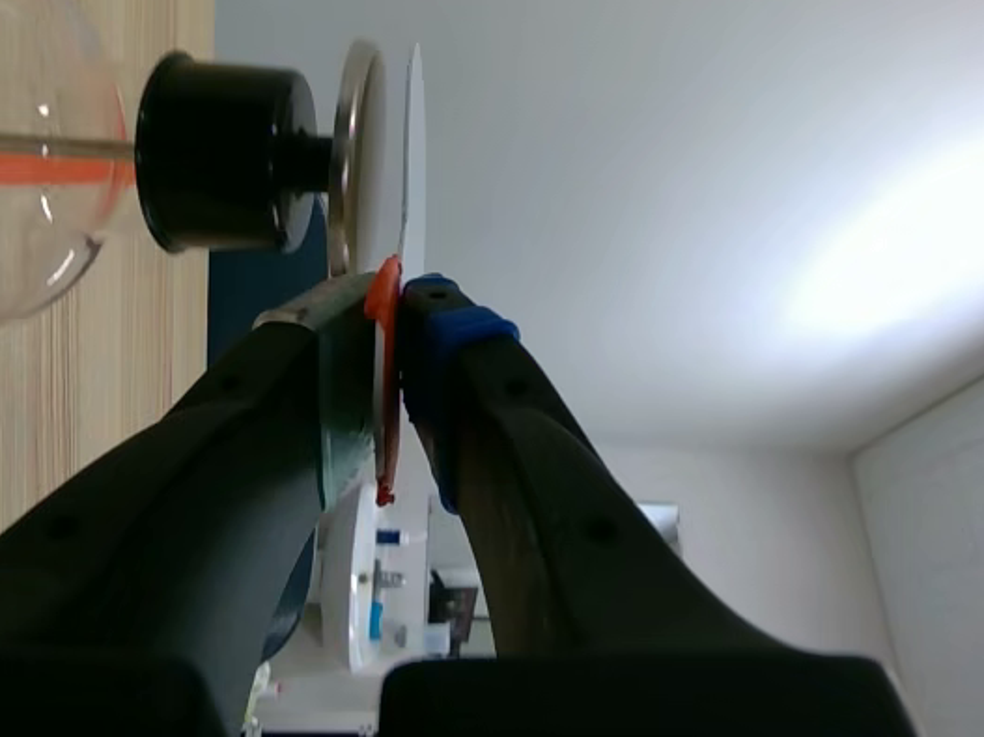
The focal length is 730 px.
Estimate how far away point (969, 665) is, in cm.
215.0
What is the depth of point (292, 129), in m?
0.136
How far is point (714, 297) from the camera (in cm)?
187.8
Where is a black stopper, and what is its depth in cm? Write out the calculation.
Pixel: (232, 157)
Endpoints: (233, 66), (233, 247)
Apparent size = 247 - 66 = 181 px
Actual size ≈ 3.4 cm
Distance = focal length * actual size / apparent size = 730 * 3.4 / 181 = 13.7 cm
